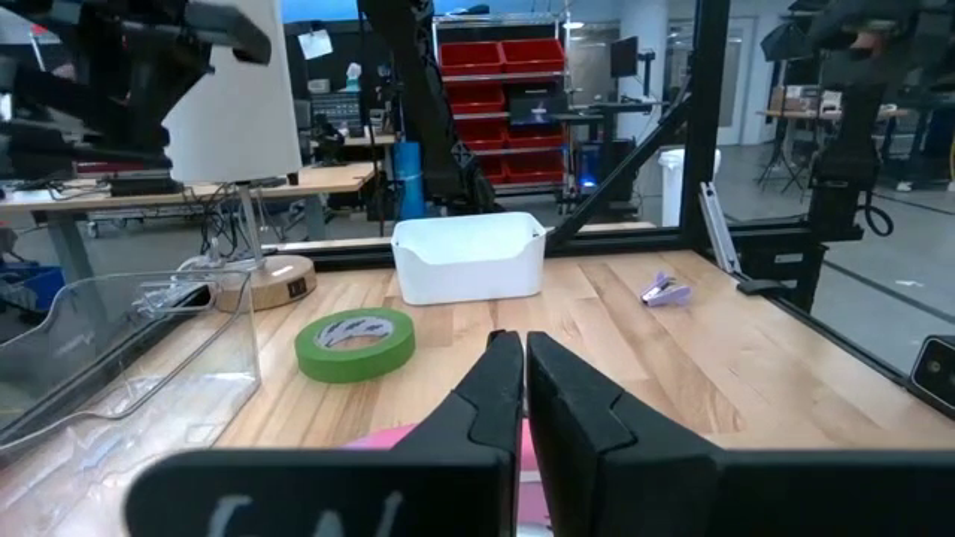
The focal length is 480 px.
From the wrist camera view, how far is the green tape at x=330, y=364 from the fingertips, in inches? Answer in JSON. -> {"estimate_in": 14.9}
